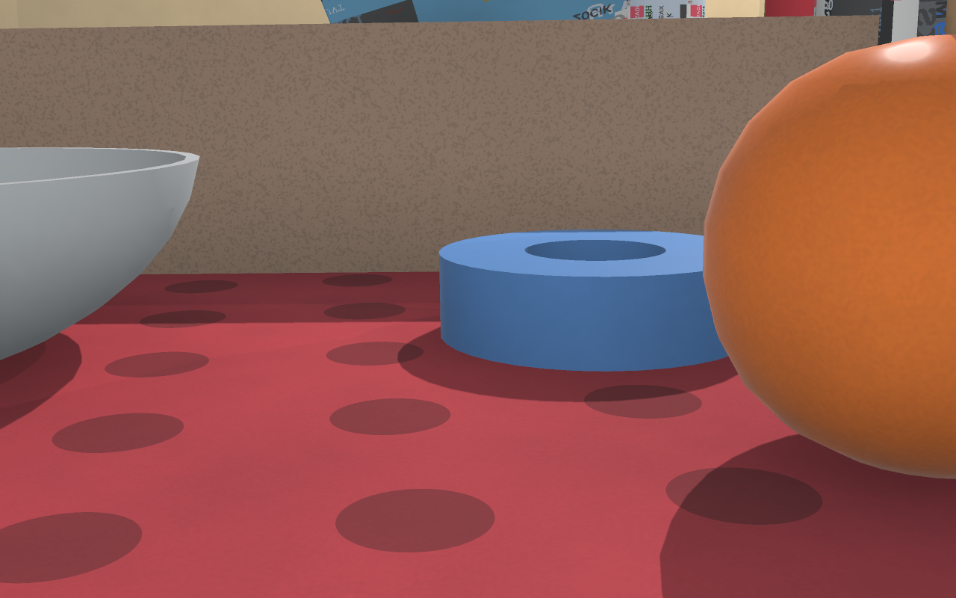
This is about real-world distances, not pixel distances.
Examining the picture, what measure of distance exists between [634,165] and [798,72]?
0.055 meters

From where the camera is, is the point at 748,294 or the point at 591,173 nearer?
the point at 748,294

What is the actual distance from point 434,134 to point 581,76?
1.86 inches

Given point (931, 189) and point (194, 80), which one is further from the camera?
point (194, 80)

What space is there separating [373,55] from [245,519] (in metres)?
0.203

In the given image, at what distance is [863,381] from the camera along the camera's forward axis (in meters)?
0.130

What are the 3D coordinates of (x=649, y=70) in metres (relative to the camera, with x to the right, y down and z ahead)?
(0.051, -0.068, 0.313)

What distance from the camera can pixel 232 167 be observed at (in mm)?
321

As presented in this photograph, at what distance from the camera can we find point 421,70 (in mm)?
314

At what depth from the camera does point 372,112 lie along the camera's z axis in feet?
1.041

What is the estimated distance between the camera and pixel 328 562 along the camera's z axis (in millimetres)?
125

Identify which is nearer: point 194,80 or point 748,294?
point 748,294

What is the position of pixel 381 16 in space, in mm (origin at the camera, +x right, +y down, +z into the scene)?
(-55, -160, 593)

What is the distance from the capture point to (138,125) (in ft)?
1.049

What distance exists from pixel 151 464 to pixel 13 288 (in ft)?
0.150

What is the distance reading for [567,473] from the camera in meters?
0.153

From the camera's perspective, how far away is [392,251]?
325 mm

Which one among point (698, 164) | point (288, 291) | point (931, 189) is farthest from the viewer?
point (698, 164)

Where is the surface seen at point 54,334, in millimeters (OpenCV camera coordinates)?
(-88, 7, 217)

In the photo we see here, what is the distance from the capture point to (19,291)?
18.2 centimetres

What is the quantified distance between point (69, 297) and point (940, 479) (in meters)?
0.152

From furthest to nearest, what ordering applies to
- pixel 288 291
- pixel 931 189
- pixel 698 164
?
1. pixel 698 164
2. pixel 288 291
3. pixel 931 189

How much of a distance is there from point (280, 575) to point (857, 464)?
8.6 centimetres
